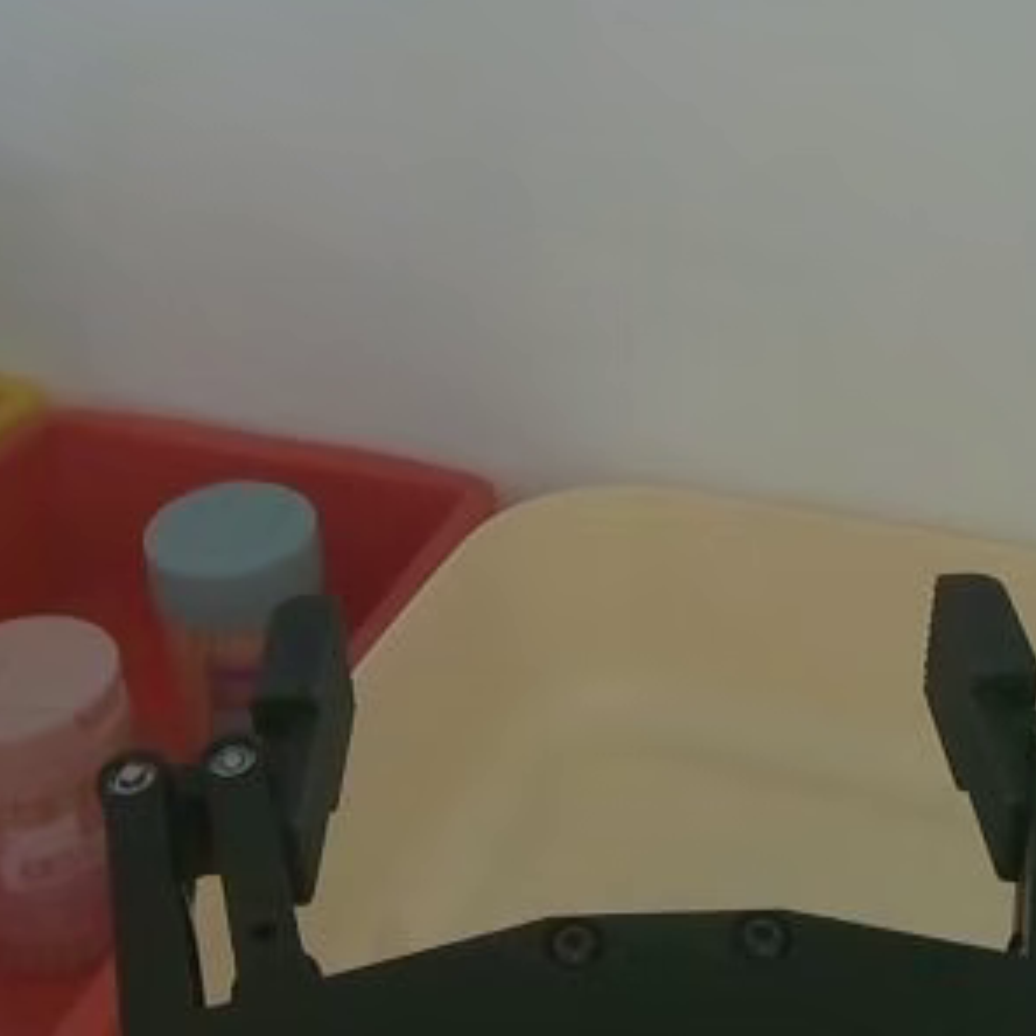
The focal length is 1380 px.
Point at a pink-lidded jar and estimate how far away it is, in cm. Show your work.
Pixel: (22, 705)
Edges: (2, 625), (78, 967)
Size in the image = sqrt((78 - 2)**2 + (967 - 625)**2) = 350 px
Physical size ~ 9.0 cm
Distance from the camera = focal length * physical size / size in the image = 1380 * 9.0 / 350 = 35.5 cm
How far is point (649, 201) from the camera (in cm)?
40.5
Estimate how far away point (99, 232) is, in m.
0.475
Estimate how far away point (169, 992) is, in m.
0.125
